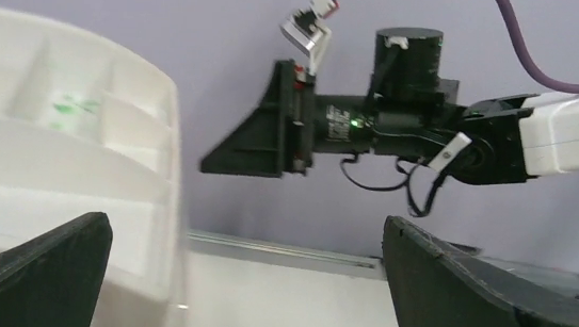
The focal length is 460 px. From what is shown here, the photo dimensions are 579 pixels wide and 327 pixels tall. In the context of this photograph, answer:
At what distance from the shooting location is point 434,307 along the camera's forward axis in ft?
0.346

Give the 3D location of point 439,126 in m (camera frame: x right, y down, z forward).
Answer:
(0.125, -0.031, 0.395)

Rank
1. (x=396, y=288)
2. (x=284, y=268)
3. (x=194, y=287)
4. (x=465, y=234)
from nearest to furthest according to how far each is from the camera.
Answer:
(x=396, y=288)
(x=194, y=287)
(x=284, y=268)
(x=465, y=234)

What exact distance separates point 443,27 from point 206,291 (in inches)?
15.45

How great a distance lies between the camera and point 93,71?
378mm

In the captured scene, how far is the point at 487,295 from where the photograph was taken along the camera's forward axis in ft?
0.276

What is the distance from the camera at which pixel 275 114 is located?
392mm

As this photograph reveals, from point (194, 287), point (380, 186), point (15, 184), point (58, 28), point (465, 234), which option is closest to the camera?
point (15, 184)

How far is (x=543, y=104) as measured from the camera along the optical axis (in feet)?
1.182

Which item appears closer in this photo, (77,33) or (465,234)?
(77,33)

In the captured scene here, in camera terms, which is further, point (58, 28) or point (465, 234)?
point (465, 234)

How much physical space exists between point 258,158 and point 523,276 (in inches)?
21.01

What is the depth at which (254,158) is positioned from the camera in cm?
40.2

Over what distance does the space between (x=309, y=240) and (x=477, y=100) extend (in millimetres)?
295

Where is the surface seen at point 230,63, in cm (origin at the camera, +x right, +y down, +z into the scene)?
(-6.6, -11.2, 51.5)

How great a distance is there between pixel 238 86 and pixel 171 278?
0.326 meters

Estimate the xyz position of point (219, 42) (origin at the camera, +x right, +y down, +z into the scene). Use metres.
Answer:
(-0.077, -0.131, 0.498)

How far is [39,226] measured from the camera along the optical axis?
0.875 feet

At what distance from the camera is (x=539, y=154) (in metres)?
0.362

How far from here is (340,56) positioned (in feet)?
1.721

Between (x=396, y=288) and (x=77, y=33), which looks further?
(x=77, y=33)

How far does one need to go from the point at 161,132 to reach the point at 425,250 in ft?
0.906

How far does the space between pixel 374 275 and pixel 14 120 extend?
498mm
